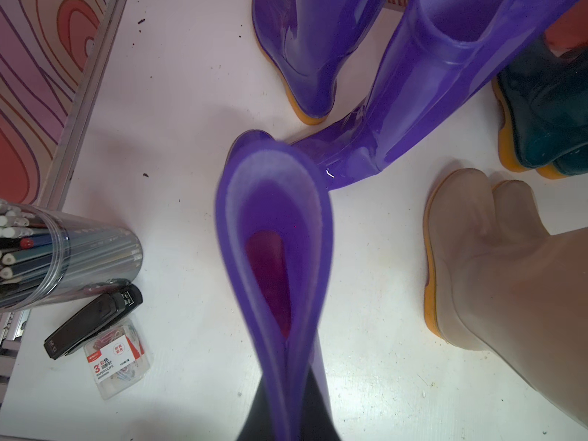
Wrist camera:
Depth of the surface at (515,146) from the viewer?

41.8 centimetres

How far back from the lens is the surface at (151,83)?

37.8 centimetres

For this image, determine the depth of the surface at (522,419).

37.5 centimetres

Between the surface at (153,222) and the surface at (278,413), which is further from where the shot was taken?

the surface at (153,222)

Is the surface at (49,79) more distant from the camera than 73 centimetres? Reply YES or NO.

NO

